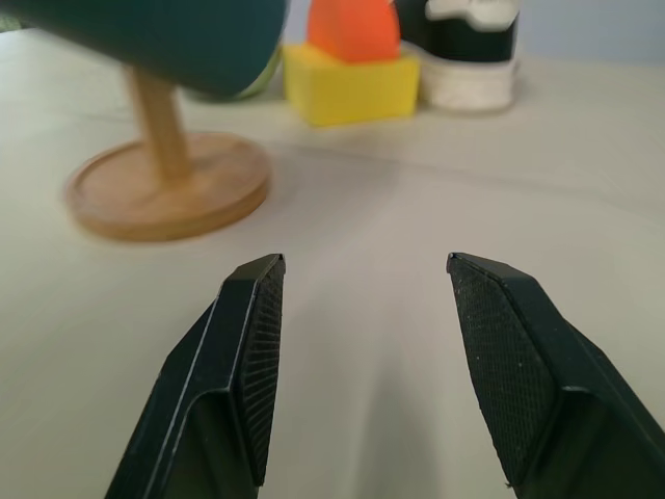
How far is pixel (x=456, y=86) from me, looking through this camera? About 389 millimetres.
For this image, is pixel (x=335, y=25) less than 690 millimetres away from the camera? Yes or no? Yes.
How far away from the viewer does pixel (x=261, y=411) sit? About 70 millimetres.
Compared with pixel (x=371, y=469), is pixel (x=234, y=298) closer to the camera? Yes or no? Yes.
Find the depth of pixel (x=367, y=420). About 137 millimetres.
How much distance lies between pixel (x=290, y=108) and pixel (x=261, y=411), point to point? About 382 millimetres.
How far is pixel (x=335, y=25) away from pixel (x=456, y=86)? About 129 millimetres.
